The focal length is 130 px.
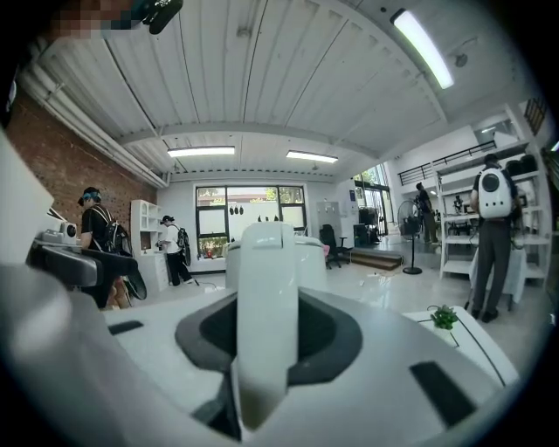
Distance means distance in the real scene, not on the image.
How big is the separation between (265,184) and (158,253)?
3.416 metres

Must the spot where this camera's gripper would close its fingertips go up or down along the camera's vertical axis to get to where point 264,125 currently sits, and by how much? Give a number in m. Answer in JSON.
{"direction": "up", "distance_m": 1.711}

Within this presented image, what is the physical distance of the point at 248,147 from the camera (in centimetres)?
259.8

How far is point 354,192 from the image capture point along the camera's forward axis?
4.573m

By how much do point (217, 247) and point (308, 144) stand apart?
3679 millimetres

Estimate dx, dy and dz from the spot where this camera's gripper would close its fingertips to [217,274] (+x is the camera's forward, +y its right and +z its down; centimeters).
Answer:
(315.3, -145.9, 131.3)

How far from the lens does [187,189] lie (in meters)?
3.391

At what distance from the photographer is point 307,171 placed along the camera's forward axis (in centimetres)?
396.9

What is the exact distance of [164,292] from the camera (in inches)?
80.73

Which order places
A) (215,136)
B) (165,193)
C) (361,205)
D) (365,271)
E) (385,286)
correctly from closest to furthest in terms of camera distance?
(385,286) < (215,136) < (365,271) < (165,193) < (361,205)

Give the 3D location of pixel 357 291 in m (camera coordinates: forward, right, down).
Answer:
(1.745, 1.339, 1.070)

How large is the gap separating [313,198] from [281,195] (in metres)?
1.048

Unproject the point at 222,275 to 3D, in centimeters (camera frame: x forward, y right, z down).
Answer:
(319.6, -131.6, 135.5)

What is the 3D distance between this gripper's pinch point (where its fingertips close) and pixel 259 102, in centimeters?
223.3

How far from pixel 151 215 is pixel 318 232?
14.549 feet

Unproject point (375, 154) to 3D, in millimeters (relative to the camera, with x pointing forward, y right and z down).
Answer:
(2620, 2581, -1756)

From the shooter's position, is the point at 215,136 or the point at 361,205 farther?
the point at 361,205

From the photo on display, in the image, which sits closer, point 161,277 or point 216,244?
point 161,277

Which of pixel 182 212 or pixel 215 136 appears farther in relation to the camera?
pixel 182 212

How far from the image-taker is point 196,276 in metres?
3.106

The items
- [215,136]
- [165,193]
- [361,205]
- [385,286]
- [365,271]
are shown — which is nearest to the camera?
[385,286]

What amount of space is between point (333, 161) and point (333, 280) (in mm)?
2486

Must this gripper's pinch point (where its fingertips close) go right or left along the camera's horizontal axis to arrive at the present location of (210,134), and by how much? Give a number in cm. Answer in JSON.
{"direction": "left", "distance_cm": 99.5}

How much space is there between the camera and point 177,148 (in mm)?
1753

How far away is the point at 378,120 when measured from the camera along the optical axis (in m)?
1.604

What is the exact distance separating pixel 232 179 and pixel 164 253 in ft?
8.688

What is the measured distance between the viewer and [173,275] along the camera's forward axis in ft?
7.881
